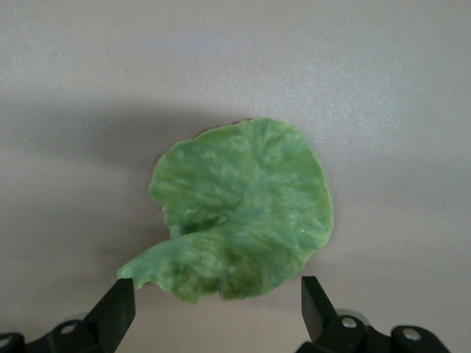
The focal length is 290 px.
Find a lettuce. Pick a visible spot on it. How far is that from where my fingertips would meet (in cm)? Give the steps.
Where the fingertips would meet: pixel (218, 281), depth ≈ 16.4 cm
Lettuce: pixel (241, 190), depth ≈ 17.6 cm
Ahead = object depth - fingertip depth = 17.6 - 16.4 = 1.2 cm
Right of the fingertips ≈ 1.3 cm
Down from the fingertips ≈ -5.2 cm
Total distance = √(ahead² + right² + down²) = √(1.2² + 1.3² + (-5.2)²) = 5.5 cm
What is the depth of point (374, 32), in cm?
16.3
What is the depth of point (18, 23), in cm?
16.1
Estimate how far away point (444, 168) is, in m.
0.178
